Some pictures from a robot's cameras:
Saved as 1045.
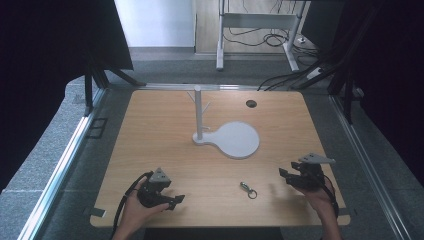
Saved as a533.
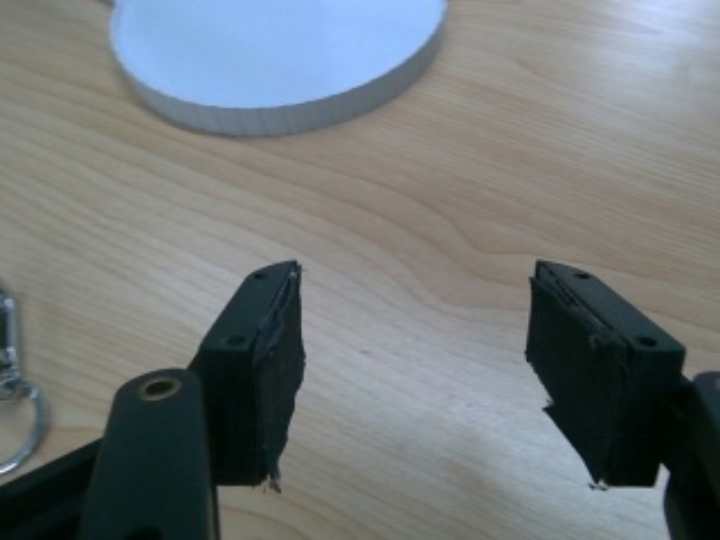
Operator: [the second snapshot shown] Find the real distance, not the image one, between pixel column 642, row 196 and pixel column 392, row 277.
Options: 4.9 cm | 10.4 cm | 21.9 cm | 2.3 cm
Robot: 10.4 cm
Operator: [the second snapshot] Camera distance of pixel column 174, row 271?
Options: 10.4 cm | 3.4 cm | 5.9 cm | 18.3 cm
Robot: 18.3 cm
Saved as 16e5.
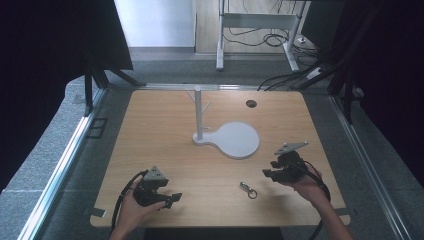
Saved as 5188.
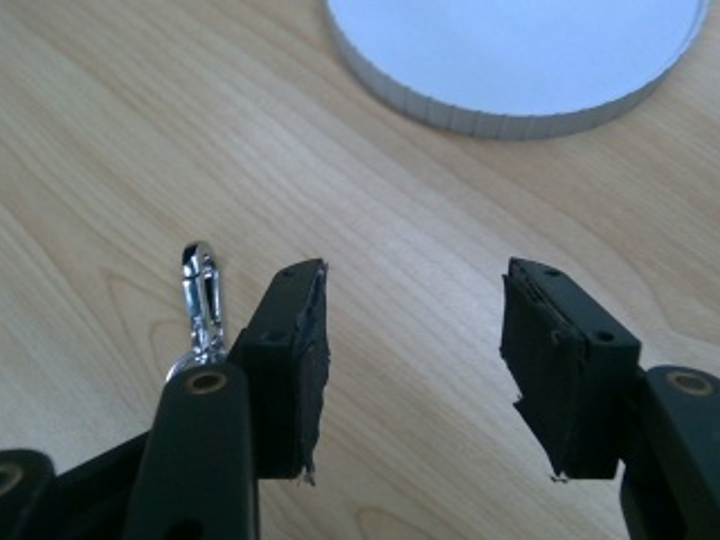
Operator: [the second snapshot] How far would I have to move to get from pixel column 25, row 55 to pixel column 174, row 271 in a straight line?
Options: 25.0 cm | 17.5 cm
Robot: 17.5 cm
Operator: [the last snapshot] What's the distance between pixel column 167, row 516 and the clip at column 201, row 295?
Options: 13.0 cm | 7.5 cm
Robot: 13.0 cm
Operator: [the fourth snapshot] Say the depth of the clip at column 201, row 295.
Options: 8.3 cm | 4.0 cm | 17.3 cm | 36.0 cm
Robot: 17.3 cm
